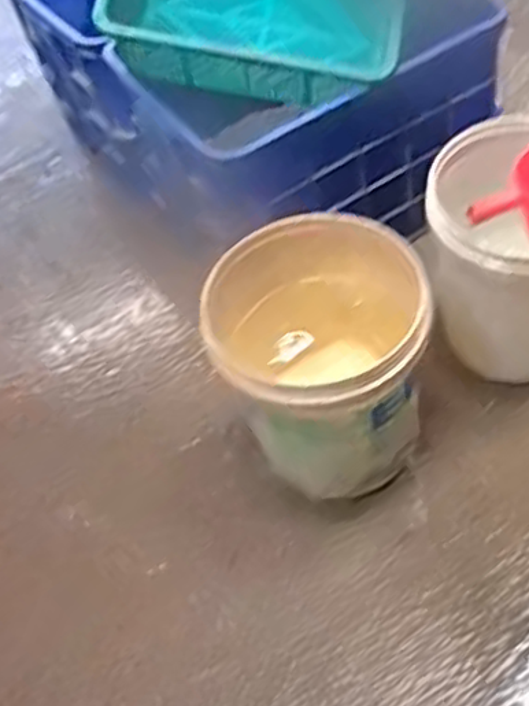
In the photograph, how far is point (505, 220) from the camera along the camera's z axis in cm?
115.1

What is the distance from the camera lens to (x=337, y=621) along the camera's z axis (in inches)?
46.70

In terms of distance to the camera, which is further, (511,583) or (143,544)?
(143,544)

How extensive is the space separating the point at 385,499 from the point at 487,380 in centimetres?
28.3

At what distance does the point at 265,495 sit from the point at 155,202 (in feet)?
2.302

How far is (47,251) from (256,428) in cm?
78.7

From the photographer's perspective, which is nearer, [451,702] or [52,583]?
[451,702]

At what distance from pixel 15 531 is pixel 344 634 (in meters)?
0.563

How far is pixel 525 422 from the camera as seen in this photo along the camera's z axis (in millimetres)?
1338

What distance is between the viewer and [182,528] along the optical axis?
1329 mm

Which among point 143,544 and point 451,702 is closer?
point 451,702

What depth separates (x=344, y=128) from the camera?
138.7 cm

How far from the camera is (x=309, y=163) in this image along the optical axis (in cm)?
140.4

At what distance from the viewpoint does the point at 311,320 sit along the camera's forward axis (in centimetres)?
133.3

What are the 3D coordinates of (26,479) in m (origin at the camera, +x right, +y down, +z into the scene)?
(-0.388, 0.217, 1.450)

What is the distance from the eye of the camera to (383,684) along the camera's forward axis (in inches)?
44.26

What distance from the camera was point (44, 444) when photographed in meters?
1.495

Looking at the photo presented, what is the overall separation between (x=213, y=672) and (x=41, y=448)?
20.58 inches

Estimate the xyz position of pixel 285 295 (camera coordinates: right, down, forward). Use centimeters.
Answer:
(3.8, -8.6, 129.7)

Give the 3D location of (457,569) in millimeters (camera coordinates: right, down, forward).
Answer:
(295, 334, 1207)

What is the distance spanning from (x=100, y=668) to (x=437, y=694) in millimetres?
490
